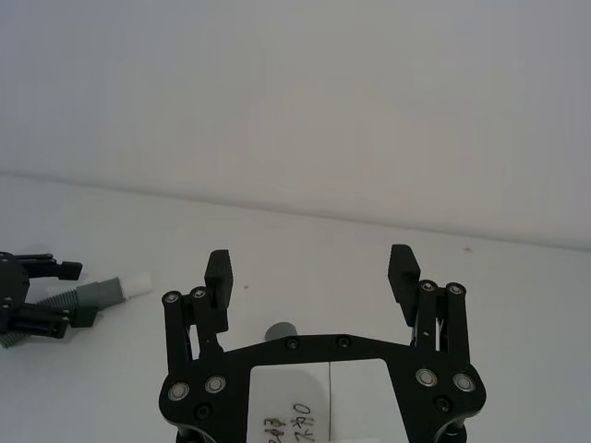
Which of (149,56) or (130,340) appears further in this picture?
(149,56)

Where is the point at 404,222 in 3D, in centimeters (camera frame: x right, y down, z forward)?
(14.0, 0.2, 47.2)

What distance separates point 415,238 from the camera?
45.0 cm

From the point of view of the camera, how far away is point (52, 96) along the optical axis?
46.3 cm

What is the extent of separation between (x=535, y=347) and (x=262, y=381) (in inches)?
12.54

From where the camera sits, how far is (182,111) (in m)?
0.446

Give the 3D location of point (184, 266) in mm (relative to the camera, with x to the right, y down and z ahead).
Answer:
(-122, 48, 391)

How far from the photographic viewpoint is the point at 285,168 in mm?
463

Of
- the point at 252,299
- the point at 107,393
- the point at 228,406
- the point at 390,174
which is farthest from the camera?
the point at 390,174

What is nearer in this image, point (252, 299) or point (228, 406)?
point (228, 406)

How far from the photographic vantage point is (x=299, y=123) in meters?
0.427

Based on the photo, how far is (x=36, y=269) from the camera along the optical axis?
32.7cm

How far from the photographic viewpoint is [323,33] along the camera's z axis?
368mm

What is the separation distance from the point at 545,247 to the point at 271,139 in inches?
14.40

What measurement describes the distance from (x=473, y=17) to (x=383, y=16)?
0.270 ft

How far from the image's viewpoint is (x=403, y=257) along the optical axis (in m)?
0.163

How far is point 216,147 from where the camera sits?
1.525 ft

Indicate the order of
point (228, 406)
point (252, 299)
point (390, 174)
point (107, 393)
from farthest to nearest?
point (390, 174) → point (252, 299) → point (107, 393) → point (228, 406)

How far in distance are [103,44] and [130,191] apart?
19.4 cm

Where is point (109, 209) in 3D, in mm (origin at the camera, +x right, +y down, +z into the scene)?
(-247, -16, 475)

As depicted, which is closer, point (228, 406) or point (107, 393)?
point (228, 406)

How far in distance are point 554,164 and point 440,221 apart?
135 mm

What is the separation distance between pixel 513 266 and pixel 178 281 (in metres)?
0.374
